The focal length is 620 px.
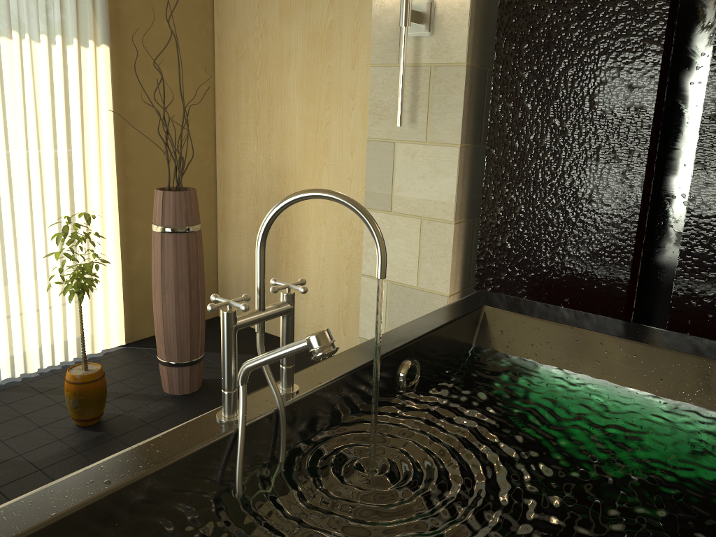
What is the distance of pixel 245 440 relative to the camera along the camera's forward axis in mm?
1222

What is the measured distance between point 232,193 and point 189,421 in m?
2.72

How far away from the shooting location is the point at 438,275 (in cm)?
261

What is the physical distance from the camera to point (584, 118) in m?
2.16

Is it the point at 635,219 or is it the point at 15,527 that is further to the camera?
the point at 635,219

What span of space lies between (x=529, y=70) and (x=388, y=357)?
49.9 inches

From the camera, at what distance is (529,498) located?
1.21m

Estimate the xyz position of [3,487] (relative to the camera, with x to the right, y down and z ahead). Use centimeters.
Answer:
(-127, 81, 221)

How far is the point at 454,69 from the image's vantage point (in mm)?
2415

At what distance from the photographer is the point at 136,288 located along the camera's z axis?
355 centimetres

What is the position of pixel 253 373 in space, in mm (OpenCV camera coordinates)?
(-545, 594, 3233)

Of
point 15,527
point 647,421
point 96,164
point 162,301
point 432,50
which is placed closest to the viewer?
point 15,527

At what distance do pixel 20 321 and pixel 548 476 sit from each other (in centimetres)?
268

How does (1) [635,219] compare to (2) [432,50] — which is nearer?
(1) [635,219]

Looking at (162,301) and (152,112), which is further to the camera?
(152,112)

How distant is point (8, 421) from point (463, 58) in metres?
2.42

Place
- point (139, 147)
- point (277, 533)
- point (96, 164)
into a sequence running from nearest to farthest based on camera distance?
point (277, 533), point (96, 164), point (139, 147)

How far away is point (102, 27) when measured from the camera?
3.09 meters

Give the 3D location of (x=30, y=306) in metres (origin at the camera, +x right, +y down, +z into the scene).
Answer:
(-1.60, 0.23, 3.02)

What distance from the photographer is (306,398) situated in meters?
1.36

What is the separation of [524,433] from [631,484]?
257 millimetres

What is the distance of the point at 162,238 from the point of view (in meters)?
2.77

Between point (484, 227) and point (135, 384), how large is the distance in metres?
1.86
